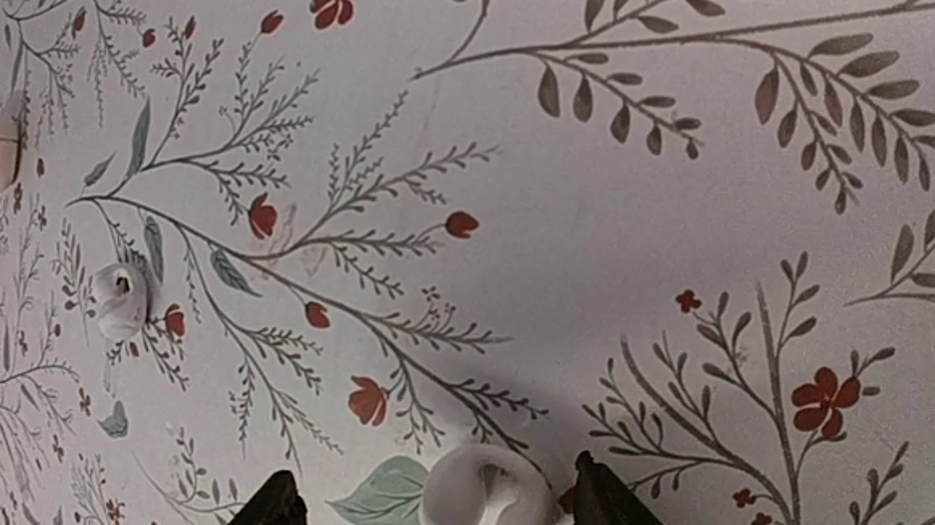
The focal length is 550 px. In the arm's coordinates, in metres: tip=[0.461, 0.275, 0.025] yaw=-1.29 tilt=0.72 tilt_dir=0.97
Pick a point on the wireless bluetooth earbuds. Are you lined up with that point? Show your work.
Wireless bluetooth earbuds: at (490, 495)
Where the gripper would land if lowered straight down: (459, 479)
Offset right in the image: about 0.002 m
Offset up in the image: about -0.006 m
Image right, in the arm's axes = (cos(yaw), sin(yaw)) = (cos(-1.29), sin(-1.29)) = (0.277, -0.961)
Image up, in the arm's axes = (-sin(yaw), cos(yaw)) = (0.961, 0.277)
Move = offset right * image right + offset up * image up = 0.002 * (0.277, -0.961) + (-0.006) * (0.961, 0.277) = (-0.005, -0.004) m
Goal = tip + move = (0.461, 0.275) + (-0.005, -0.004) = (0.456, 0.271) m
Distance to move = sqrt((-0.005)^2 + (-0.004)^2) = 0.006 m
Lined up (within 0.02 m)? 0.006 < 0.02, so yes
